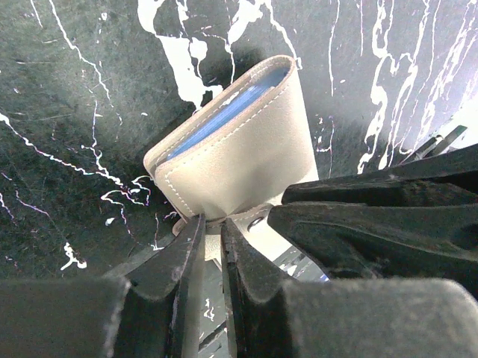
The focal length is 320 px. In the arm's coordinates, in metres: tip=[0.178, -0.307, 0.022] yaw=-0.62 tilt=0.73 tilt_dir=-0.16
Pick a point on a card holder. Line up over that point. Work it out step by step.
Card holder: at (240, 149)
Spot straight below the gripper: (210, 220)
Error right in the picture ≈ 0.008 m
Error up in the picture ≈ 0.038 m
Picture right, in the arm's axes = (cos(yaw), sin(yaw)) = (cos(-0.62), sin(-0.62)) = (0.814, -0.581)
Picture up, in the arm's axes = (-sin(yaw), cos(yaw)) = (0.581, 0.814)
Move = error right · picture right + error up · picture up = 0.008 · (0.814, -0.581) + 0.038 · (0.581, 0.814) = (0.029, 0.026) m
New position = tip + move = (0.178, -0.307) + (0.029, 0.026) = (0.207, -0.281) m
Length of the move = √(0.029² + 0.026²) = 0.039 m
Lined up before moving (within 0.02 m)? 0.039 ≥ 0.02, so no
